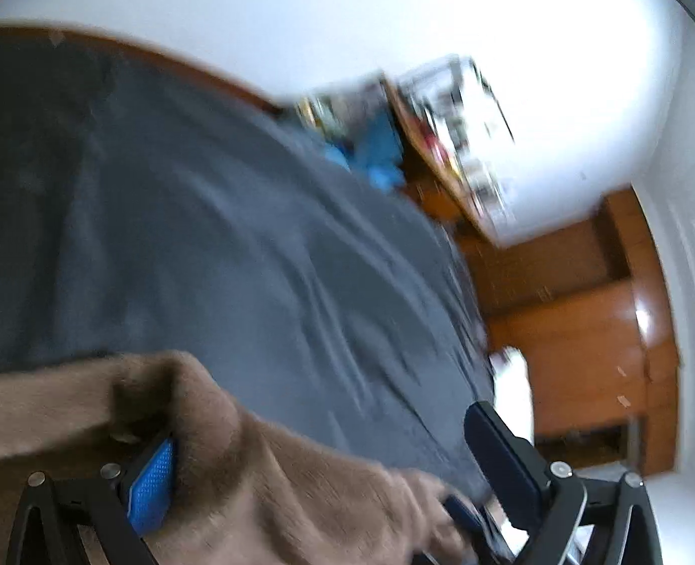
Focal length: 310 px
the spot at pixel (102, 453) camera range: 7.9 cm
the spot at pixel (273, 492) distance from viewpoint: 11.4 cm
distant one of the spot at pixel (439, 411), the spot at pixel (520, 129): The spot at pixel (520, 129)
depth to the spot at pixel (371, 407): 22.3 cm
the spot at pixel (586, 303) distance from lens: 278.8 cm
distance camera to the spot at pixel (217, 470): 9.4 cm
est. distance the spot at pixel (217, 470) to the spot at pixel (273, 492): 3.5 cm
